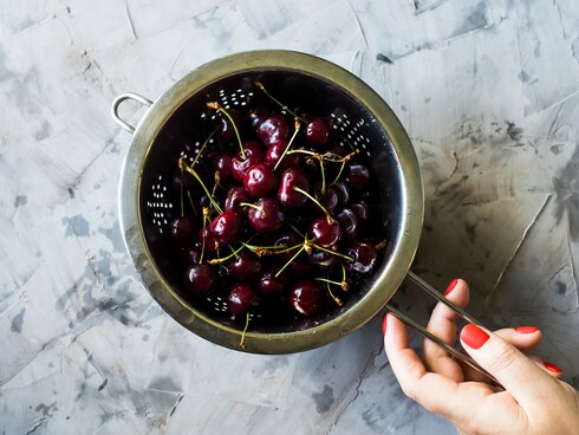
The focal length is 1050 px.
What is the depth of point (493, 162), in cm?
78.0
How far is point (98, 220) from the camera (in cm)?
76.3
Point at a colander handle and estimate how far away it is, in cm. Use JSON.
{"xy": [433, 336], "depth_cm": 70.9}
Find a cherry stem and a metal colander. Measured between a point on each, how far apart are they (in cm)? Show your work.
Cherry stem: at (232, 122), depth ≈ 68.9 cm
Metal colander: at (186, 141), depth ≈ 69.6 cm
Difference across the image ≈ 3.3 cm
Depth difference = 69.6 - 68.9 = 0.7 cm
Distance = √(difference across the image² + depth difference²) = √(3.3² + 0.7²) = 3.4 cm
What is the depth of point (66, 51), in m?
0.770
